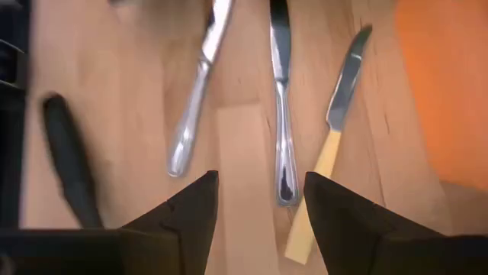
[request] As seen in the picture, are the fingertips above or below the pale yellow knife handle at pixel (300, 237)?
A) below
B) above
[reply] B)
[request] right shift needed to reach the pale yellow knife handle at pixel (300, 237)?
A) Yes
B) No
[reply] A)
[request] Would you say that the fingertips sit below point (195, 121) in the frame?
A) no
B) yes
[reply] B)
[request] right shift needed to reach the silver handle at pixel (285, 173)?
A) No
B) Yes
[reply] B)
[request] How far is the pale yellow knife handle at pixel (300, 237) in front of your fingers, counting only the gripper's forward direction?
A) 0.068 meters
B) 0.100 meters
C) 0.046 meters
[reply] A)
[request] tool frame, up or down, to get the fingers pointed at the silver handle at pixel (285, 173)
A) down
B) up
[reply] A)
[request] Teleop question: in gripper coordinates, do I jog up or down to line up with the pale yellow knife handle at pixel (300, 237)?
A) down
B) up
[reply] A)
